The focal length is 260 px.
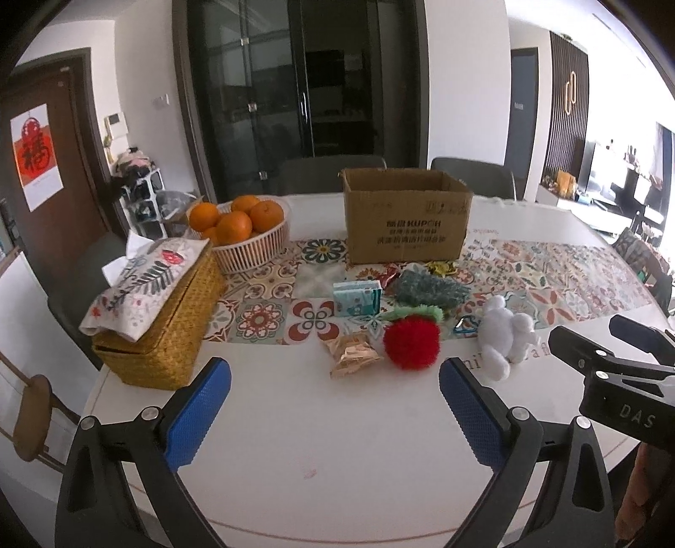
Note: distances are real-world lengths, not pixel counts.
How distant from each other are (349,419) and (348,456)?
48mm

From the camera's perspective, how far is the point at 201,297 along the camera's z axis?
39.2 centimetres

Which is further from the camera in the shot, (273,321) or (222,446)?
(273,321)

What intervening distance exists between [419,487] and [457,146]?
69.40 inches

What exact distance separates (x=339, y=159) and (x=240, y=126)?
3.704ft

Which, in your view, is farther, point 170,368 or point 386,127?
point 386,127

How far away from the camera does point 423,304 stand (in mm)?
393

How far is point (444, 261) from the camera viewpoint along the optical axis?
0.51 meters

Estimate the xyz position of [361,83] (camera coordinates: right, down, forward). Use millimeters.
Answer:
(184, -1397, 1376)

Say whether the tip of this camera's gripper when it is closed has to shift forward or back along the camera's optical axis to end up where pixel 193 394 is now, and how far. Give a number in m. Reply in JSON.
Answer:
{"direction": "back", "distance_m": 0.050}

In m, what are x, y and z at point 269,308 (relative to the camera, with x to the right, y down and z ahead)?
(-0.112, 0.037, 0.435)

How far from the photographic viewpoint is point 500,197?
2.640ft

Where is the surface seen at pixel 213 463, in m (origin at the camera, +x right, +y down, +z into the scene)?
(-0.147, 0.215, 0.236)

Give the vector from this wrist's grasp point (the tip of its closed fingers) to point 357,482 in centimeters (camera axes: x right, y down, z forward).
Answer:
(2.5, 17.8, 9.2)

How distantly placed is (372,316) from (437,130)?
1483 millimetres

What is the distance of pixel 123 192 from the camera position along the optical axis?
1296 millimetres

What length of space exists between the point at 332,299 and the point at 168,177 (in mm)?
1838

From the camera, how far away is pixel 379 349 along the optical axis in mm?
359

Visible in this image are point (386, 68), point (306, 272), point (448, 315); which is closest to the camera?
point (448, 315)

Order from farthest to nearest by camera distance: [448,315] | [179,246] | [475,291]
[475,291] > [448,315] > [179,246]

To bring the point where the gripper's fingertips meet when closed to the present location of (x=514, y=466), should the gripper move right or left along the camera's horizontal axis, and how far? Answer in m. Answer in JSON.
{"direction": "right", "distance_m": 0.049}

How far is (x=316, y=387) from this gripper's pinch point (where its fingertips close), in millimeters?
214

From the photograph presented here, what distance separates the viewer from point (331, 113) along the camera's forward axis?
1575mm

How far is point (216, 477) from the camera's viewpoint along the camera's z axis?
0.22m

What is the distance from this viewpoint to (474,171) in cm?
79.9

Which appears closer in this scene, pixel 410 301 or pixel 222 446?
pixel 222 446

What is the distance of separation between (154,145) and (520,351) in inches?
86.66
